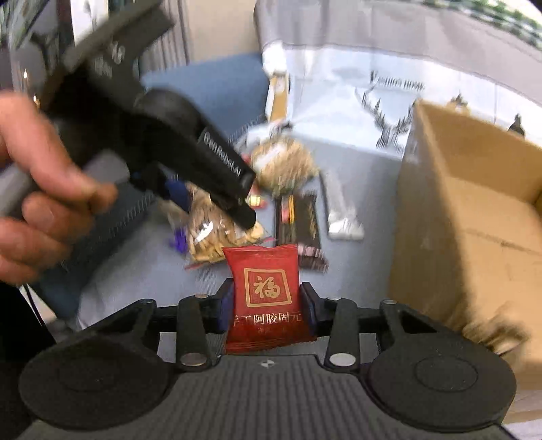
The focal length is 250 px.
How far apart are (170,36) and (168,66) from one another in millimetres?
128

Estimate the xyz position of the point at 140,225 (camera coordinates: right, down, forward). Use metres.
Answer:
(-0.158, -0.003, 0.286)

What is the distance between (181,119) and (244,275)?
90mm

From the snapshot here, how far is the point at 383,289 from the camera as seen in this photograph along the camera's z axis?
0.730 feet

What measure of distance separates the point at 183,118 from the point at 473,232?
31.7 cm

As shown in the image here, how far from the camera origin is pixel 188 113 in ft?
0.38

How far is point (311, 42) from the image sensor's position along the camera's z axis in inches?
19.19

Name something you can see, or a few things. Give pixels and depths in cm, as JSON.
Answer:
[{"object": "red packet", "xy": [268, 291], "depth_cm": 13.1}, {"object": "open cardboard box", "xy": [474, 219], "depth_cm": 24.5}]

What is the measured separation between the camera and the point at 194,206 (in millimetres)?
223

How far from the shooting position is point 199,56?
2.648 ft

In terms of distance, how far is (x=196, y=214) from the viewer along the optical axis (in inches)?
8.51

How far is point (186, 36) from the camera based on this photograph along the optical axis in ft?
2.42

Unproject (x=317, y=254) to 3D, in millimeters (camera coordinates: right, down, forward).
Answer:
(48, 26, 245)

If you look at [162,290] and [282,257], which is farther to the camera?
[162,290]

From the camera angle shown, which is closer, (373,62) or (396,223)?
(396,223)

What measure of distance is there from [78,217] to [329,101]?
0.57 meters

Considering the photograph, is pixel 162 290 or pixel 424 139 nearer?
pixel 424 139

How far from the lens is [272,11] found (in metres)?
0.45
